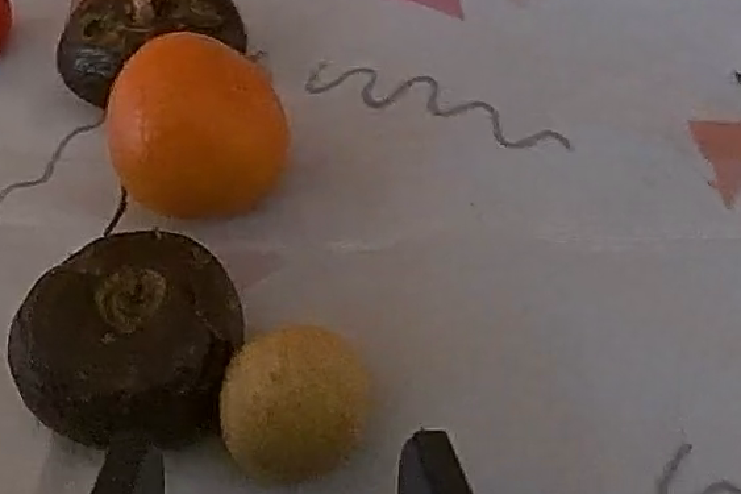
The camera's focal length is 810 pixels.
<question>Does a band rising from the image's bottom edge touch the orange near <198, 128> before it touches the small tan ball-shaped fruit near <299, 384>?</question>
<answer>no</answer>
<question>If a scanner read this picture from top to bottom, which of the orange near <198, 128> or the small tan ball-shaped fruit near <299, 384> would get scanned last?</question>
<answer>the small tan ball-shaped fruit</answer>
<question>To drag the orange near <198, 128> toward the centre of the photo, which way should it be pulled, left or right?</question>
<answer>right</answer>
